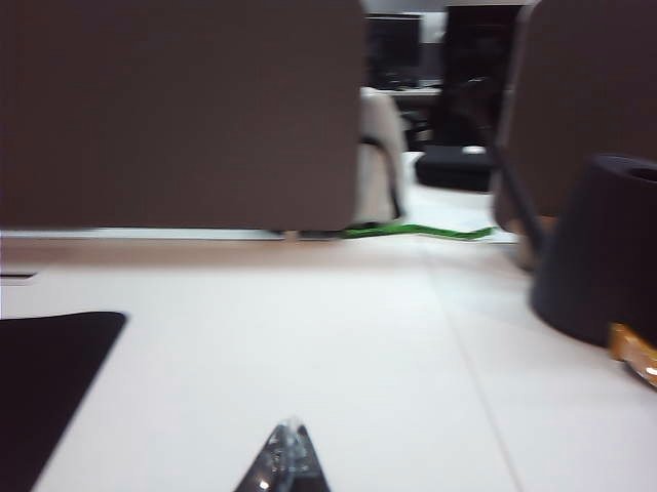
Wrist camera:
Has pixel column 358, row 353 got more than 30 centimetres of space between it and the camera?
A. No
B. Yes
B.
